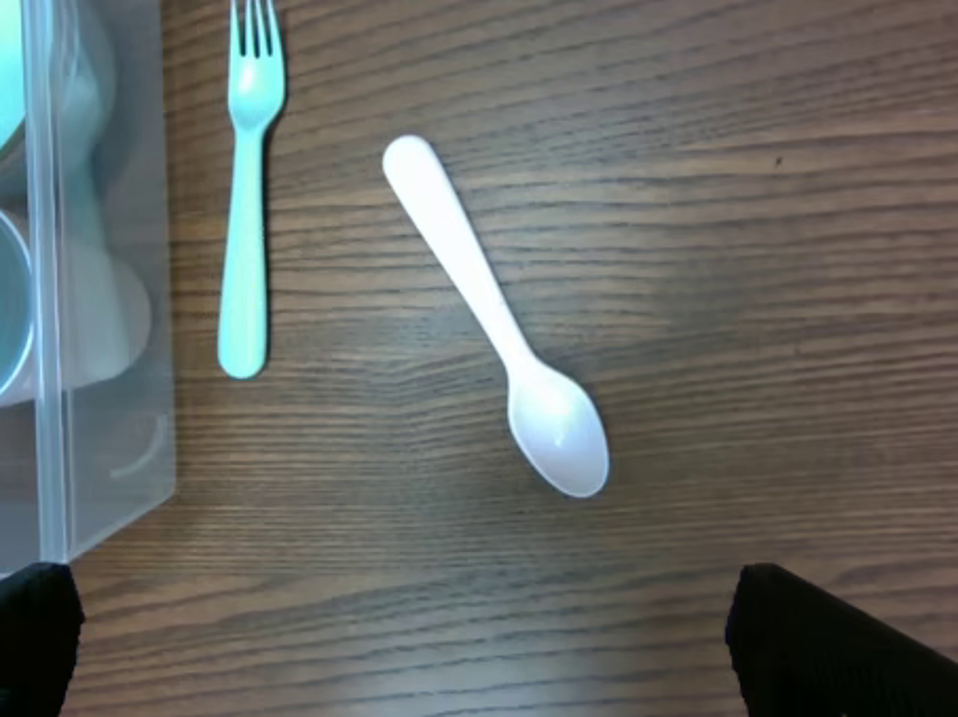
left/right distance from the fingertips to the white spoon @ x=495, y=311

right 1.5 inches

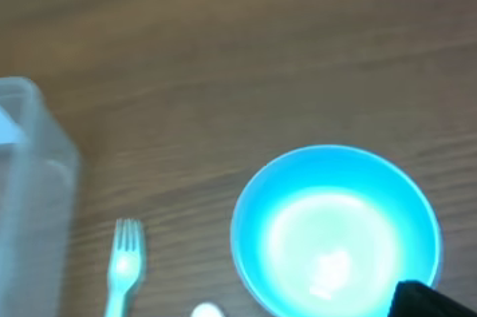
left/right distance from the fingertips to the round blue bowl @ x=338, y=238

right 4.4 inches

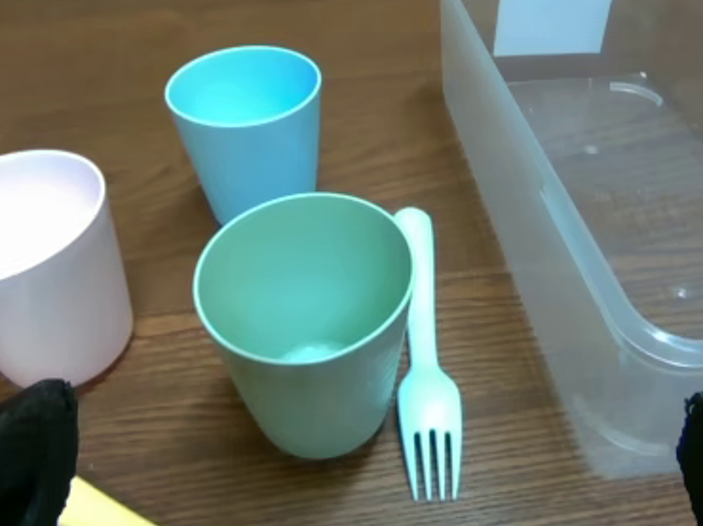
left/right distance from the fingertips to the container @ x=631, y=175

right 6.0 inches

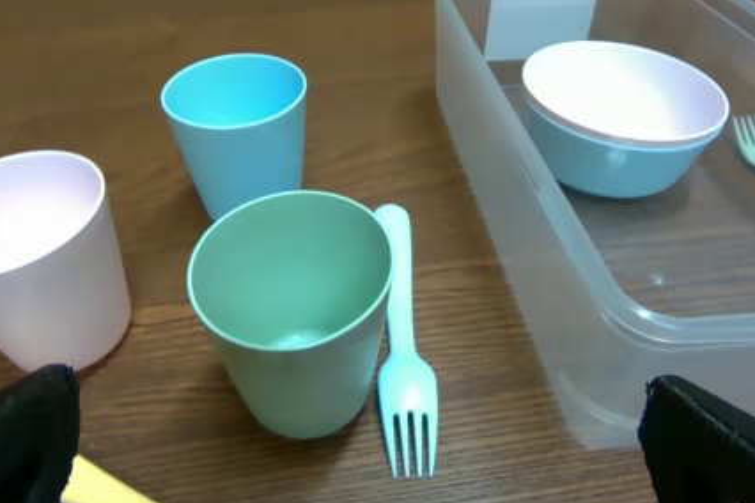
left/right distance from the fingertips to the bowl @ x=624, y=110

right 6.7 inches

